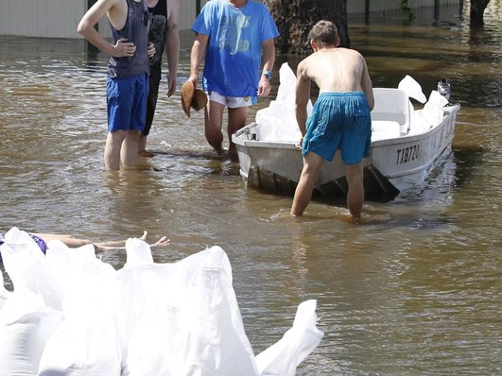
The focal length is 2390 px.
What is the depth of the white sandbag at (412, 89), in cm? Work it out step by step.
Edge pixels: (400, 80), (426, 100)
True size ≈ 28.6 cm
Apparent size = sqrt((426 - 400)^2 + (100 - 80)^2) = 33 px
Distance from the camera = focal length * true size / apparent size = 2390 * 28.6 / 33 = 2071.3 cm
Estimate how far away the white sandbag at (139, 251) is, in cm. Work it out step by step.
Edge pixels: (125, 263), (154, 263)
True size ≈ 11.6 cm
Apparent size = 154 - 125 = 29 px
Distance from the camera = focal length * true size / apparent size = 2390 * 11.6 / 29 = 956.0 cm
